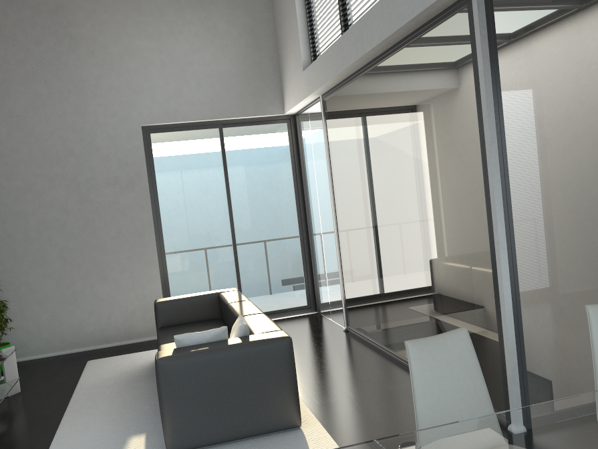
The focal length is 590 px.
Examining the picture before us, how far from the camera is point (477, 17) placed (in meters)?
3.52

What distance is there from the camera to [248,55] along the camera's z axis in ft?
25.4

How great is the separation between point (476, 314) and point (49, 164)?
18.0 feet

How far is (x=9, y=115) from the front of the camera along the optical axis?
7.09 m

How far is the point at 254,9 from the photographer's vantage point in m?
7.76

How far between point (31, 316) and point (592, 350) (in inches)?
254

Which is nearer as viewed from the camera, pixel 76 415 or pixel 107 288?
pixel 76 415

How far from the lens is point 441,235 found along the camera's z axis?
169 inches

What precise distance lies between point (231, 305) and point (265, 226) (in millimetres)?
2578

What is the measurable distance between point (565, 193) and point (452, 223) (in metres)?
0.76

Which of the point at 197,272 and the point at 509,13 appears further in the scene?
the point at 197,272

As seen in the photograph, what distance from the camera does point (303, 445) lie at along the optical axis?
3.79 meters

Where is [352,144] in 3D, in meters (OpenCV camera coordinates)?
(0.53, -0.79, 5.91)

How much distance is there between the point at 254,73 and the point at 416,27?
385cm

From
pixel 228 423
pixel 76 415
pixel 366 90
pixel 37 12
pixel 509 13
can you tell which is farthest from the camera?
pixel 37 12

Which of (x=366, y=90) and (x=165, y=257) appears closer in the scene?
(x=366, y=90)

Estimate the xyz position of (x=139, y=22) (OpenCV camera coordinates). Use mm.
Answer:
(-1982, -2515, 7425)

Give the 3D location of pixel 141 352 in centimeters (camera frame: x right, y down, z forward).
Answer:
(-181, 148, 683)

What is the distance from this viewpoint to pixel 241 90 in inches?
305

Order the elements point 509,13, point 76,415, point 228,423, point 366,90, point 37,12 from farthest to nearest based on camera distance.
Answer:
point 37,12 → point 366,90 → point 76,415 → point 228,423 → point 509,13

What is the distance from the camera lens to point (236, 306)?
5379 mm

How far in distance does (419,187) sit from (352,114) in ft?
5.02

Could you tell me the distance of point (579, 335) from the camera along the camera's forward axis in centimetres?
373
